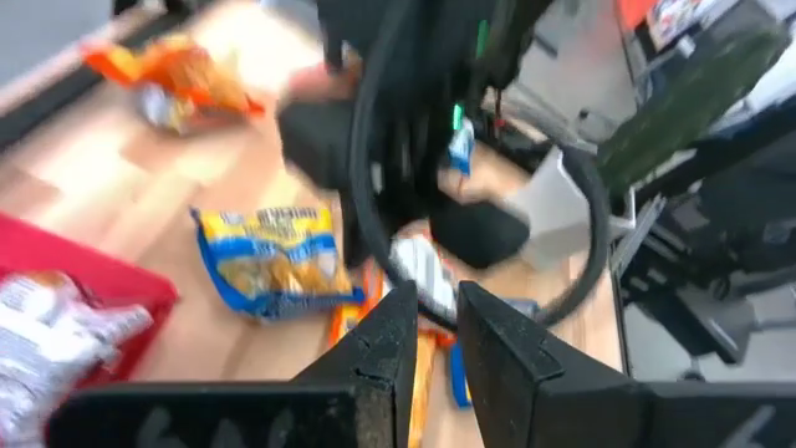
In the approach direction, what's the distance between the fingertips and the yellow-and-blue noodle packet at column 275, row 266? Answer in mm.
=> Approximately 224 mm.
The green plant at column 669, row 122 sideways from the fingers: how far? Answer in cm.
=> Probably 27.5 cm right.
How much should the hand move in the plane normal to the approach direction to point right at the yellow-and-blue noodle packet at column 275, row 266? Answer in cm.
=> It's 12.2 cm left and 9.8 cm down in the gripper's frame.
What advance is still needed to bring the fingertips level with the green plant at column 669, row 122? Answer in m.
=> 0.343 m along the approach axis.
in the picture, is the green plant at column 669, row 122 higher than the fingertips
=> Yes.
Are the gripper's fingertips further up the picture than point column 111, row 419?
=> Yes.
